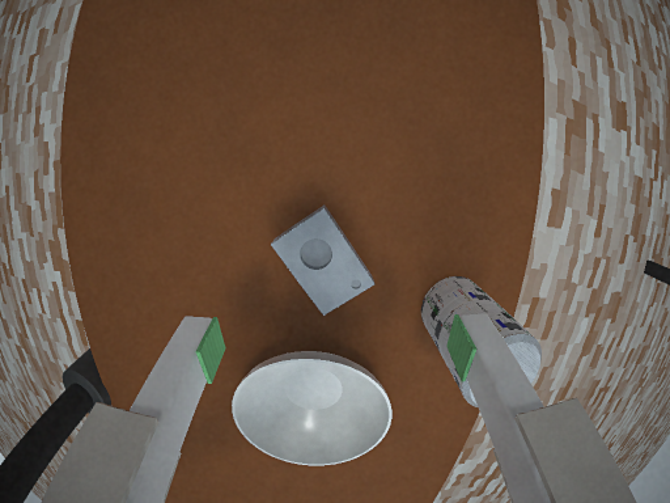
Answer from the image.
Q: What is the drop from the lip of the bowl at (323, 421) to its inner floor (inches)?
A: 2.0 in
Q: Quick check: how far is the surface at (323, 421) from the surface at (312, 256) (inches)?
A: 8.1 in
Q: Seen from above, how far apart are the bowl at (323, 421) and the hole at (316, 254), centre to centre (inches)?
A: 6.4 in
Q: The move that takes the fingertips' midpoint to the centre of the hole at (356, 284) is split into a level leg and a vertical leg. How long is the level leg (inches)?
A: 1.6 in
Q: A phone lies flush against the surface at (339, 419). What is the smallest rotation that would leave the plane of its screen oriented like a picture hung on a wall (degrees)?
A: 57°
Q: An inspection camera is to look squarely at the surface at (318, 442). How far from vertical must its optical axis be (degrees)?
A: 48°
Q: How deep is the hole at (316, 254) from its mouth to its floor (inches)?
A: 0.3 in
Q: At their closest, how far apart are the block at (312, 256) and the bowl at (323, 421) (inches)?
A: 1.3 in
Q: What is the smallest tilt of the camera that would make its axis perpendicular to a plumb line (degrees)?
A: 74°
